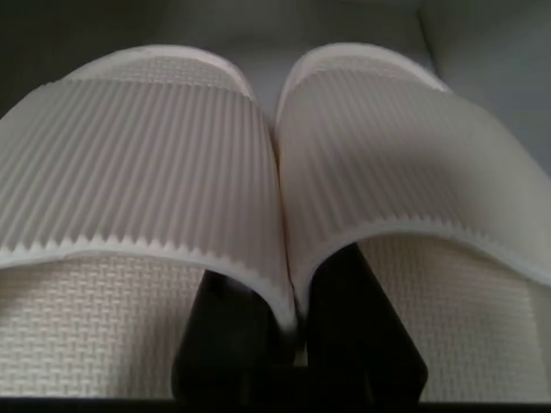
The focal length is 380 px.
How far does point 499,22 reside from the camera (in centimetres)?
23.2

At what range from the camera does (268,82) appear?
27.6 cm

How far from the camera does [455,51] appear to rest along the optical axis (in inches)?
10.90

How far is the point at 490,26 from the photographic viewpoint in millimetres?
240

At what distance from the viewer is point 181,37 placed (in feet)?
0.973
